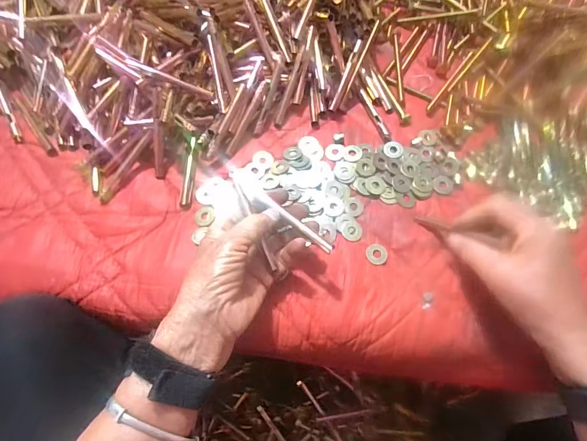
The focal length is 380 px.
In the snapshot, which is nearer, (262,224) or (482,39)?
(262,224)

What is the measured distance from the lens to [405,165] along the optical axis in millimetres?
424

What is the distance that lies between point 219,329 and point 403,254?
0.20 m

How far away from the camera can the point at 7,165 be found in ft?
1.33

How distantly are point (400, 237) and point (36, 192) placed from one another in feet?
1.24

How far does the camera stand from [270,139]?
1.432ft

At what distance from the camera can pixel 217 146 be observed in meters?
0.41

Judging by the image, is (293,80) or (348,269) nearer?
(348,269)

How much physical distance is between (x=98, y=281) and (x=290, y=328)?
18.5 cm

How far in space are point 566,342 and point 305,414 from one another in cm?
37.9

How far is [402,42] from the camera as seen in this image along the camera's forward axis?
500mm

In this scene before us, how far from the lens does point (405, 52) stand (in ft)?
1.62

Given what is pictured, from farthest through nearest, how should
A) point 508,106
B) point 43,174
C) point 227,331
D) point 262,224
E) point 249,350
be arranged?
point 508,106, point 43,174, point 249,350, point 262,224, point 227,331

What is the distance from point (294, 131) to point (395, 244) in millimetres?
172

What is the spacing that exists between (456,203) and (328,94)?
0.19 meters

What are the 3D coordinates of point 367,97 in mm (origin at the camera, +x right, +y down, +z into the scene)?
(88, -147, 459)

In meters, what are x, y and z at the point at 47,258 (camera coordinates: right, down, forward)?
(-0.233, 0.036, 0.365)

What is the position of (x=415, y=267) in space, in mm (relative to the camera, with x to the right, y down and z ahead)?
(119, 46, 376)

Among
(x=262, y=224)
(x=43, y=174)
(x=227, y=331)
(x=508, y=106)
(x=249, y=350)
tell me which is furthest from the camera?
(x=508, y=106)

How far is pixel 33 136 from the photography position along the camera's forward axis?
41.5 centimetres

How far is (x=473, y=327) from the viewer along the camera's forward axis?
354 millimetres

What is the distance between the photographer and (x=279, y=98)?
1.438ft

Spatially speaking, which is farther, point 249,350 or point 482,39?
point 482,39
